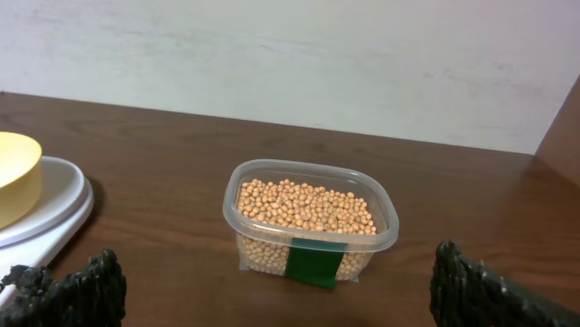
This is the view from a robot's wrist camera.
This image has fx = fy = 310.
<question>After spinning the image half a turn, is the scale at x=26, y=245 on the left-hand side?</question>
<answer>no</answer>
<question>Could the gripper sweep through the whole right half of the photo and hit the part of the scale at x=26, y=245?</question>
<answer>no</answer>
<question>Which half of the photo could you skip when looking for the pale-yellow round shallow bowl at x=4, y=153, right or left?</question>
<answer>right</answer>
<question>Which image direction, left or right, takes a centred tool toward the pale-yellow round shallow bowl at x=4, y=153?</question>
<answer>left</answer>
